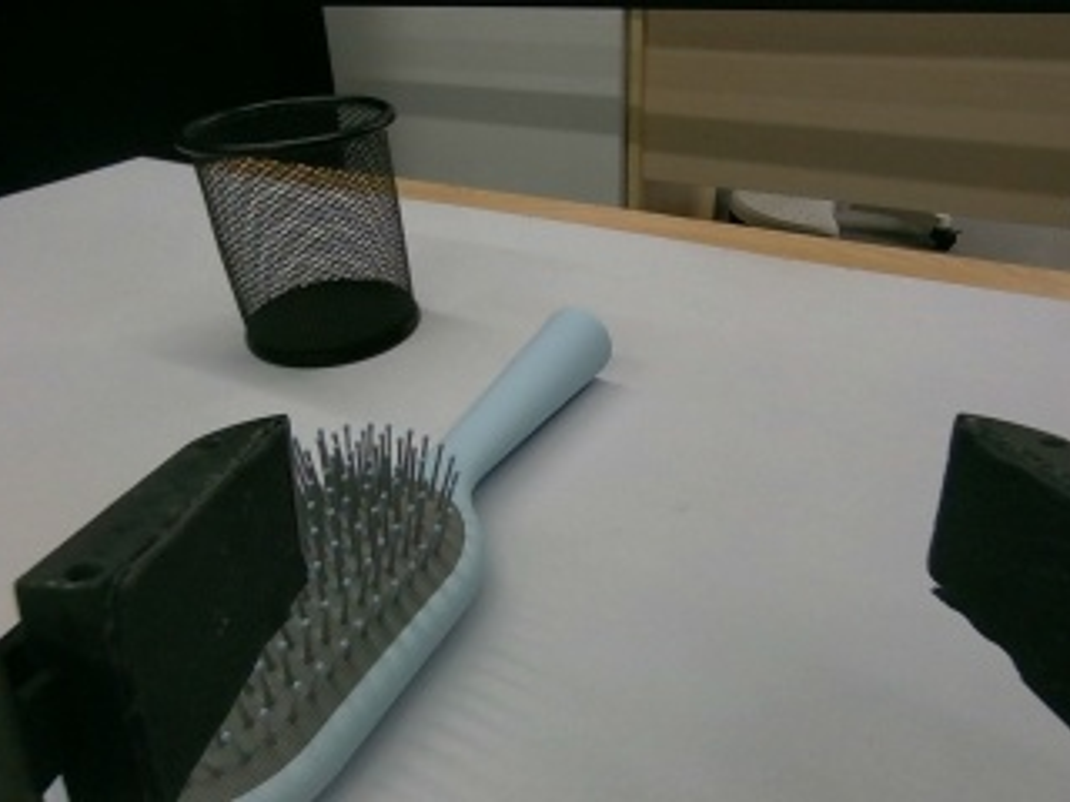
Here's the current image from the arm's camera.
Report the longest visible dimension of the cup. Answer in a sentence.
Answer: I'd put the cup at 12.7 cm.
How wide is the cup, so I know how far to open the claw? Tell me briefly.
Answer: 7.6 cm wide.
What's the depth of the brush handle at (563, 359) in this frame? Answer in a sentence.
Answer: The camera is 28.0 cm from the brush handle at (563, 359).
